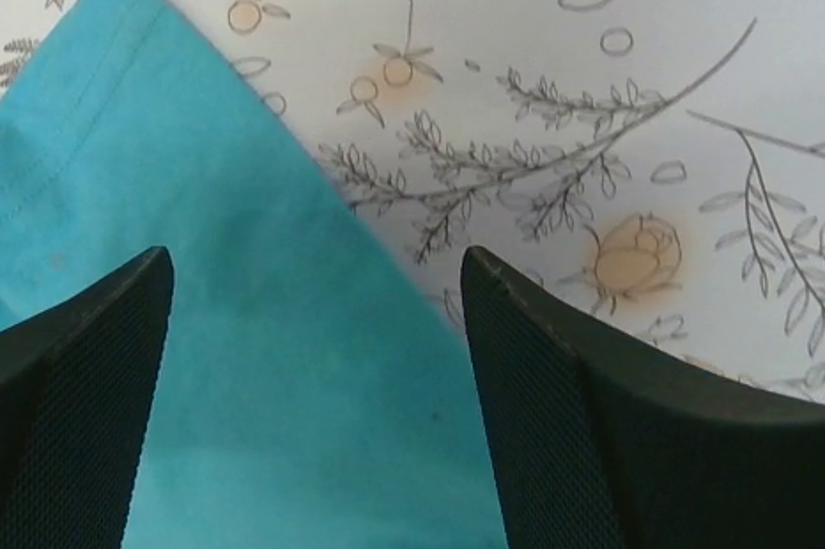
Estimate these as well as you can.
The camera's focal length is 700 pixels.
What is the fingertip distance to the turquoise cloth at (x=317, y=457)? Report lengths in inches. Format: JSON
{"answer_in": 2.4}
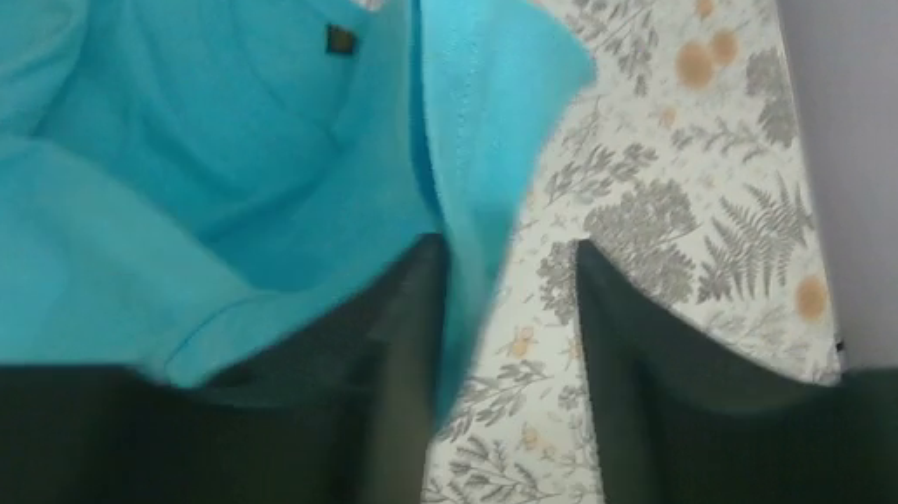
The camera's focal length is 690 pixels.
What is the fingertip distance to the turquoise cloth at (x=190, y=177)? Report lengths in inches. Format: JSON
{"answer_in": 9.5}
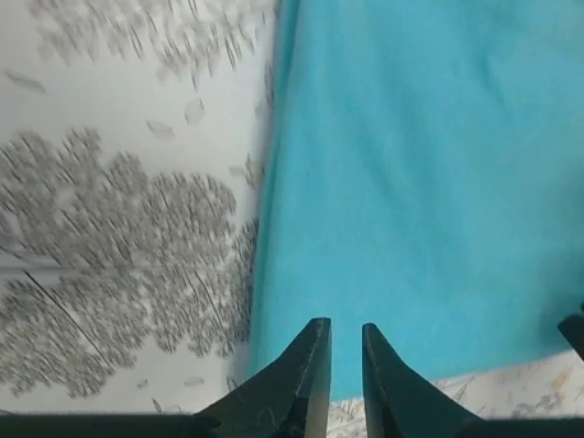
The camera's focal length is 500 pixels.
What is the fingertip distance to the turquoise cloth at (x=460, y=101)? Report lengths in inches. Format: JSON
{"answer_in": 4.6}
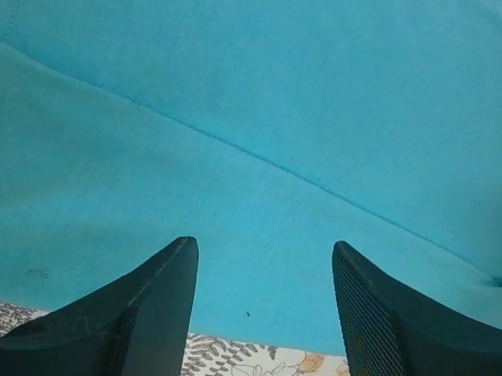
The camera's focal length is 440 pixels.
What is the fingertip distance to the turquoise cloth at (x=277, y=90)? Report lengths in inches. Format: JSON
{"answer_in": 3.4}
